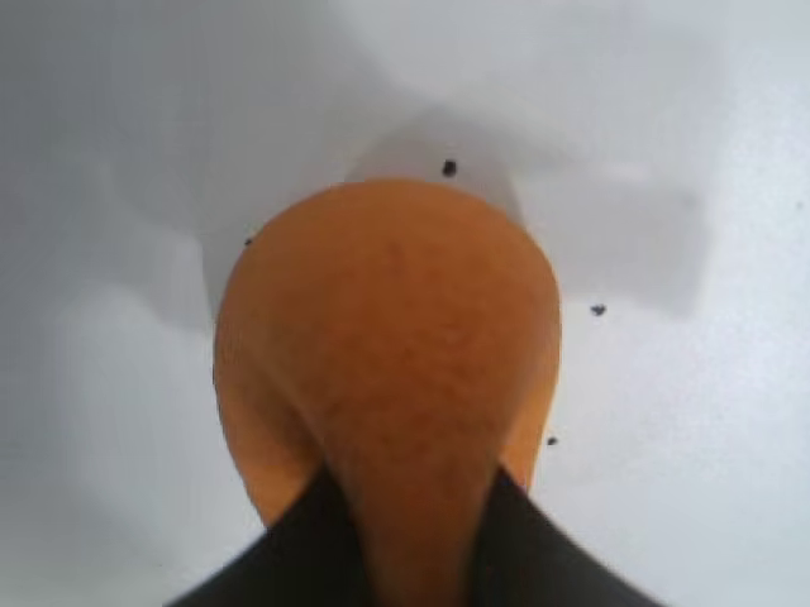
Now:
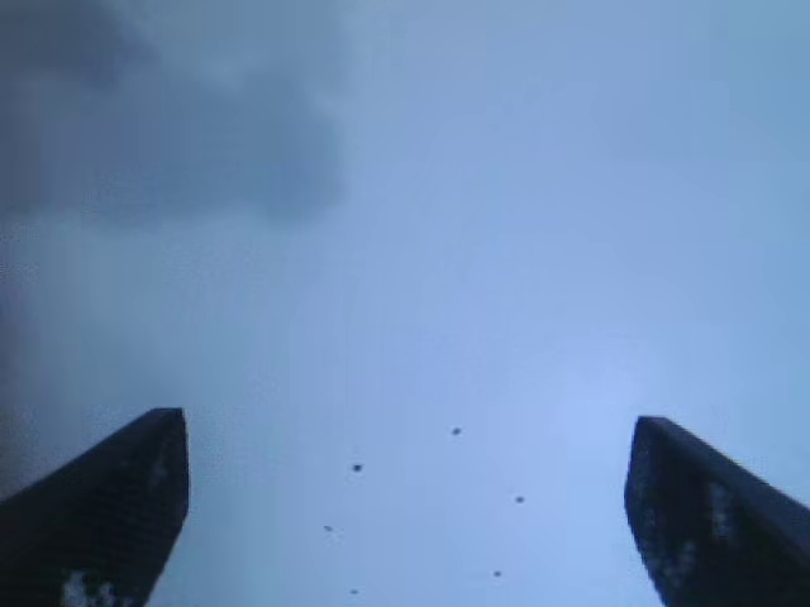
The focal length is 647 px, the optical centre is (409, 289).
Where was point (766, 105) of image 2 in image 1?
out of view
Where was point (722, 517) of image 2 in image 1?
on the gripper
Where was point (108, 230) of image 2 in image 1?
out of view
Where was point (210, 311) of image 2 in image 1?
out of view
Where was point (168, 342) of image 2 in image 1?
out of view
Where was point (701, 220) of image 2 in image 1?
out of view
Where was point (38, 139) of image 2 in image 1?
out of view
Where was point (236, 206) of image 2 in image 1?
out of view
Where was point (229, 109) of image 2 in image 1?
out of view
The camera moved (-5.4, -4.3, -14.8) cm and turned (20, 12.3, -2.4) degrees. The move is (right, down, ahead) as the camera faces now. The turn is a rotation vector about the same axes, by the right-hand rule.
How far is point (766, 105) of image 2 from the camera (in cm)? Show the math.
Match in image 1: out of view, so can't triangulate
Depth ≈ 29.6 cm
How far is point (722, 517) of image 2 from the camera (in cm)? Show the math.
Match in image 1: it moves with the camera, so can't triangulate
Depth ≈ 9.0 cm
